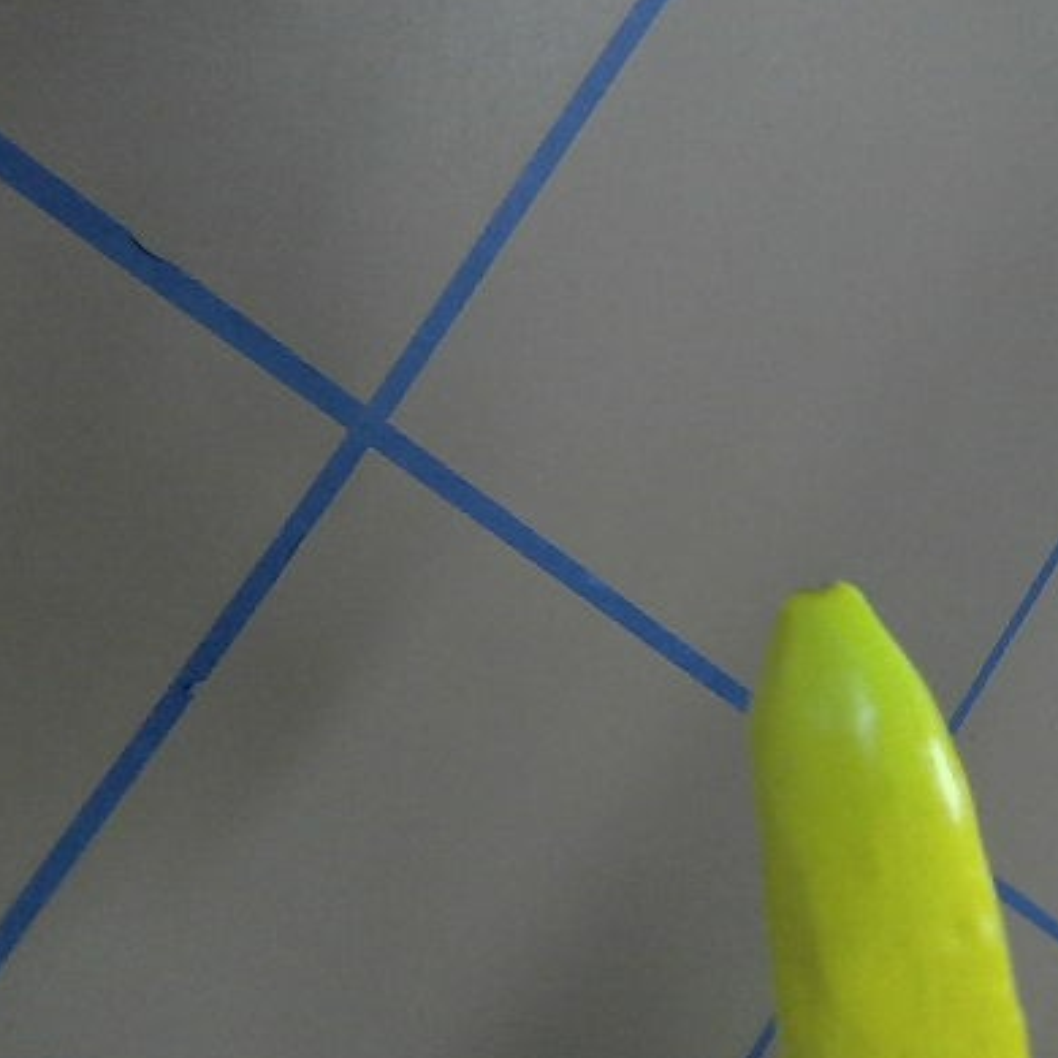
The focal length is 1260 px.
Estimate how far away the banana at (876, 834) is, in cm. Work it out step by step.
True span ~ 3.4 cm
Endpoints: (763, 846), (977, 825)
Span in the image = sqrt((977 - 763)**2 + (846 - 825)**2) = 215 px
Depth = focal length * true span / span in the image = 1260 * 3.4 / 215 = 19.9 cm
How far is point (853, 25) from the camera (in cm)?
50.6
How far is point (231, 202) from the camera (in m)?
0.386
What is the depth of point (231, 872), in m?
0.443
